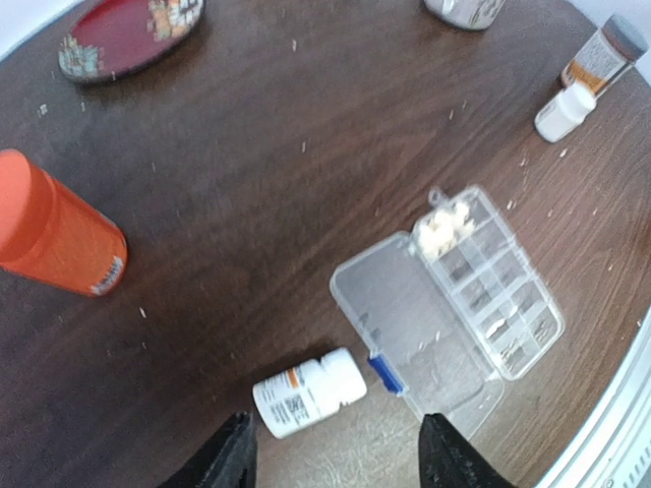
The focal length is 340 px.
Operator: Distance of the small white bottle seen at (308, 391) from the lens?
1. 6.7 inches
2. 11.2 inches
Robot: 1
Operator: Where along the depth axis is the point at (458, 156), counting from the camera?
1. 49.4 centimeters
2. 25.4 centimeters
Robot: 2
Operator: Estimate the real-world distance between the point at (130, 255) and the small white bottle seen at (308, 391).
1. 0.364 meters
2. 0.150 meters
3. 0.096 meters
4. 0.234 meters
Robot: 2
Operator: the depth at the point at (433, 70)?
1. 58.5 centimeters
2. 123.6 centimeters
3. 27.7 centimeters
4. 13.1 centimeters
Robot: 3
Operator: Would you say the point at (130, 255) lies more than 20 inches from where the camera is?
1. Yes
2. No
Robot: 2
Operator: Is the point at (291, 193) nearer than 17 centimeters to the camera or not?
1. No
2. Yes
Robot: 1
